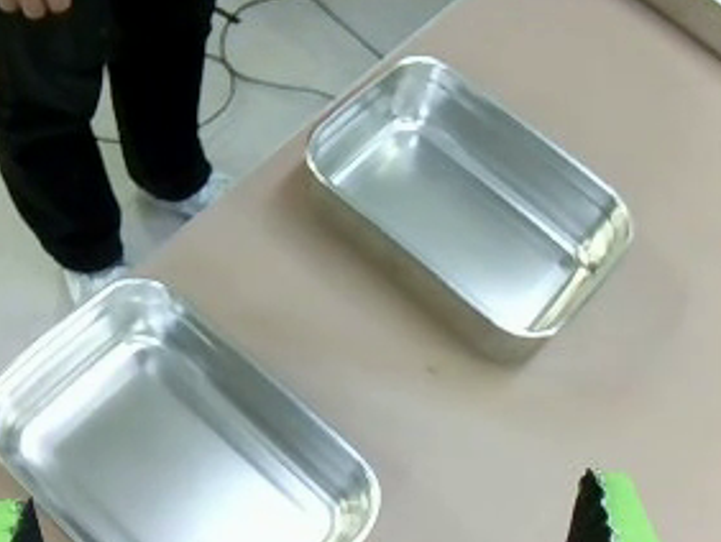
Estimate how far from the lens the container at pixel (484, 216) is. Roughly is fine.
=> About 58 centimeters
